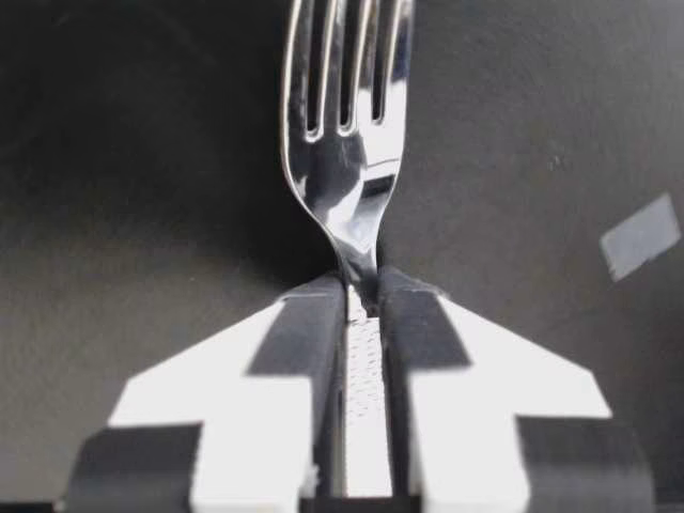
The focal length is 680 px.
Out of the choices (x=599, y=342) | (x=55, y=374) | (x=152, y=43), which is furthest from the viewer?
(x=599, y=342)

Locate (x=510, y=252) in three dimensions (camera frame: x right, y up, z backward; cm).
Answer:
(3.7, 0.0, -17.2)

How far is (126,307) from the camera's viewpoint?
0.482 ft

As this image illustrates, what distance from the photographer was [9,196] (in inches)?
5.01

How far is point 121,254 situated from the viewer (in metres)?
0.14

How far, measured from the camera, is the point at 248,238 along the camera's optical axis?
14.7 centimetres

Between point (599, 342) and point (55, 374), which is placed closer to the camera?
point (55, 374)

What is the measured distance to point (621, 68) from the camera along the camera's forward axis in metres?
0.15

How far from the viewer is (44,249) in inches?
5.31

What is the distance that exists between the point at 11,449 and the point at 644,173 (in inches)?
6.54

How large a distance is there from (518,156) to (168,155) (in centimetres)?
7.7

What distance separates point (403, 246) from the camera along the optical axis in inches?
6.33

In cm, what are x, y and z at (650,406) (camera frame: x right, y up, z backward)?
(9.5, -5.1, -22.6)

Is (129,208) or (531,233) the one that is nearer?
(129,208)

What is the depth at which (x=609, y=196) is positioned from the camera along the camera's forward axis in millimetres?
171

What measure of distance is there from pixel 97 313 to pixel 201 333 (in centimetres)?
2.3

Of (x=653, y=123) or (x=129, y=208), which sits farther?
(x=653, y=123)

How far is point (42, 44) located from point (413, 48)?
0.07m

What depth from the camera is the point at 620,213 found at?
17.6 centimetres

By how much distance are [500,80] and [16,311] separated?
11.2 cm

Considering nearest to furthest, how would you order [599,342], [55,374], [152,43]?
1. [152,43]
2. [55,374]
3. [599,342]

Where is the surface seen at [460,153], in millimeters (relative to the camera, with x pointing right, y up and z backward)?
(21, 22, -151)

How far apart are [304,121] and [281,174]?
1.8cm
